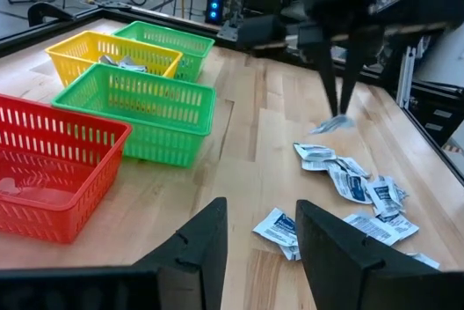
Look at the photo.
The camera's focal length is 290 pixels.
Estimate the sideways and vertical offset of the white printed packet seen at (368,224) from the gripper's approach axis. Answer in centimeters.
12.9 centimeters to the right, 11.2 centimeters down.
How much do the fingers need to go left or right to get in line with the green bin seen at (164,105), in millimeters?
112 millimeters to the left.
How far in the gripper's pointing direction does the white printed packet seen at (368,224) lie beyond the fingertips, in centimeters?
16.8 centimeters.
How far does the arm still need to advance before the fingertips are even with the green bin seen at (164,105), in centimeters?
29.1 centimeters.
